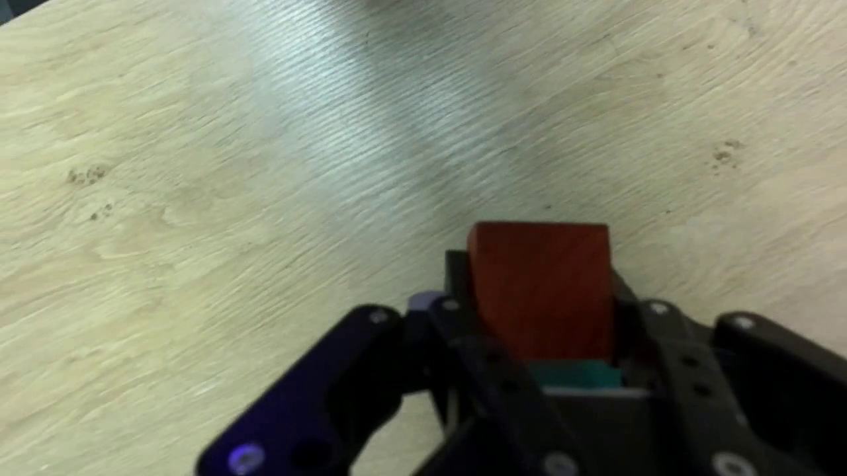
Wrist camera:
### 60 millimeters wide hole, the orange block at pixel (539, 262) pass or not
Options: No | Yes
Yes

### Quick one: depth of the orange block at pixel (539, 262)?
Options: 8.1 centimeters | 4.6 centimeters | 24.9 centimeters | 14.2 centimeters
14.2 centimeters

